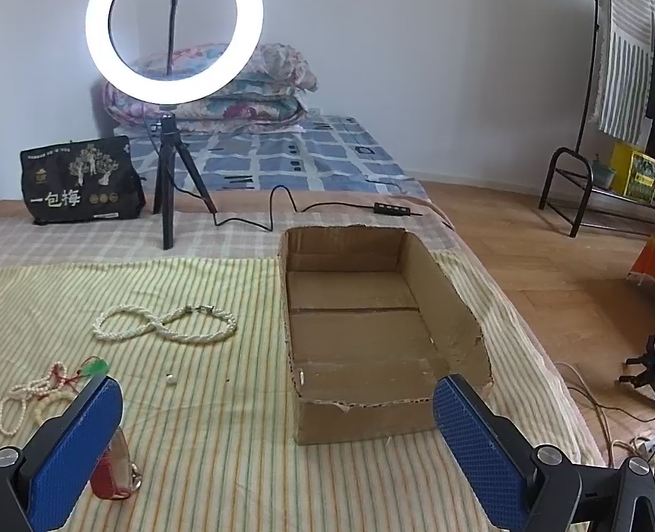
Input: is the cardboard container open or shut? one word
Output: Open
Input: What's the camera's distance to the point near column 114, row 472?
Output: Around 19 centimeters.
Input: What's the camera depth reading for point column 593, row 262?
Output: Its depth is about 135 centimeters.
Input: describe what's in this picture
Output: Two blue-padded gripper fingers reach over a striped cloth holding an empty cardboard box, a twisted pearl-like strand and other small items, with a ring light, a black bag, folded bedding and a metal rack behind.
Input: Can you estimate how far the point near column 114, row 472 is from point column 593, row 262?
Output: Approximately 178 centimeters.
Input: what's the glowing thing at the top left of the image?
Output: It's a white ring light on a tripod.
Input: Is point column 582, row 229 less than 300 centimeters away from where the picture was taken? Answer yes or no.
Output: Yes.
